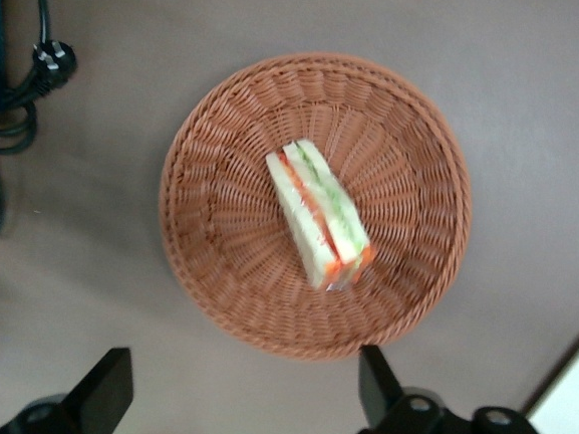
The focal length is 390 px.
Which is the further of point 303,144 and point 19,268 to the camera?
point 19,268

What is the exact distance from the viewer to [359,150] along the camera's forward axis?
0.387 meters

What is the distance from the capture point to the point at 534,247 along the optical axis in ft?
1.349

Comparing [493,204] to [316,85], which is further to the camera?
[493,204]

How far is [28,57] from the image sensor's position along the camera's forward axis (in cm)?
40.3

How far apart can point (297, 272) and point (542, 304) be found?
0.276 metres

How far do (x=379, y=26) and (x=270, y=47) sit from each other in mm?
108

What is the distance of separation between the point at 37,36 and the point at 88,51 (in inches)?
2.08

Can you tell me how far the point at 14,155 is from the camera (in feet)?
1.400

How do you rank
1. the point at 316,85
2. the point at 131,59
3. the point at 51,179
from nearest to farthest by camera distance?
1. the point at 316,85
2. the point at 131,59
3. the point at 51,179

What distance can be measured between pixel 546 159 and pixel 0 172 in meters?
0.582

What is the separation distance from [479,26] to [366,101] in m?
0.132

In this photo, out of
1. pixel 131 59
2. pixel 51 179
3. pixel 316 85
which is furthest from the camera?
pixel 51 179

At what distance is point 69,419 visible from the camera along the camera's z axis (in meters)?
0.101

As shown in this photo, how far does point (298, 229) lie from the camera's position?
13.00 inches

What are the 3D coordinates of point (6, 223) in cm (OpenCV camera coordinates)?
(-32.2, 0.7, 44.6)

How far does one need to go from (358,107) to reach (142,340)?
0.362 metres

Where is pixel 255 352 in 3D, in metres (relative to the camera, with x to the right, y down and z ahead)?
(-0.040, 0.160, 0.460)

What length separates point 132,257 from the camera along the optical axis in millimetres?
444

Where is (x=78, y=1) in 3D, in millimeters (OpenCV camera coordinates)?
(-208, -213, 389)

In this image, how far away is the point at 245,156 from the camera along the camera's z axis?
39.8 cm

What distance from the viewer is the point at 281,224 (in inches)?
16.04

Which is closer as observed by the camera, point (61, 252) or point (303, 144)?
point (303, 144)
